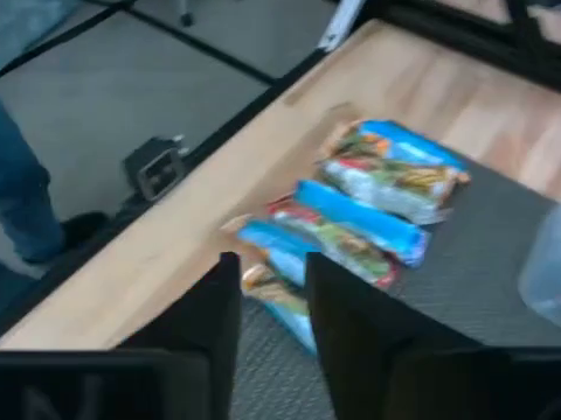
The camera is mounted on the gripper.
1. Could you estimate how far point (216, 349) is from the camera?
The image puts point (216, 349) at a depth of 6.1cm.
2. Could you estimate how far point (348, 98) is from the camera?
The image puts point (348, 98) at a depth of 48.2cm.
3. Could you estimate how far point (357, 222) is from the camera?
The image puts point (357, 222) at a depth of 35.3cm.
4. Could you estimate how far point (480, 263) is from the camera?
The image puts point (480, 263) at a depth of 36.6cm.
